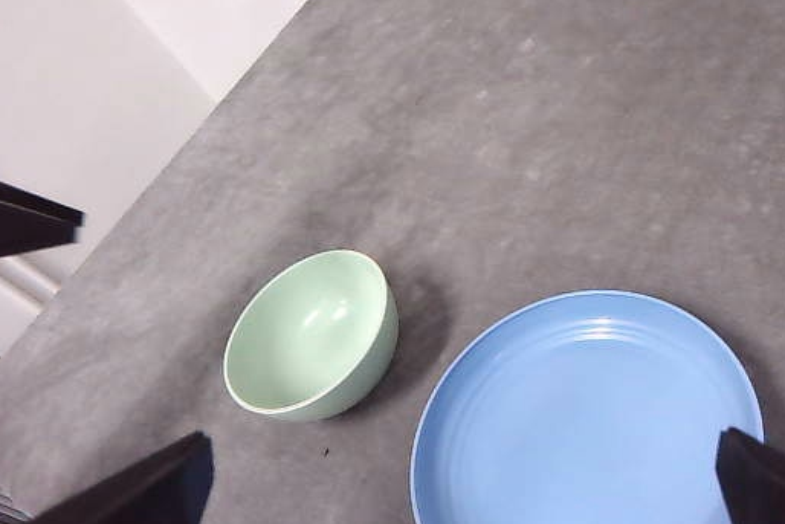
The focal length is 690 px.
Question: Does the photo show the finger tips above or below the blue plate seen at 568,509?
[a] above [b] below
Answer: a

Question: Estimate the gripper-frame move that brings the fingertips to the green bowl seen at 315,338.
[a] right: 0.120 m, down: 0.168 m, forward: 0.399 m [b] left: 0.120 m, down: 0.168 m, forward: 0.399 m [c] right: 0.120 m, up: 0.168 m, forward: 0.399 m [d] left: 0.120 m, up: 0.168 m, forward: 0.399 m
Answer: b

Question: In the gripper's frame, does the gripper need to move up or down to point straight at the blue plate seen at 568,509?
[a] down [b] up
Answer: a

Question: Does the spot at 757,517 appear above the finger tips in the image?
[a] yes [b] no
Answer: b

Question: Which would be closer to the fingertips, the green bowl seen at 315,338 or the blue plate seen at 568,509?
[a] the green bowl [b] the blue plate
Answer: b

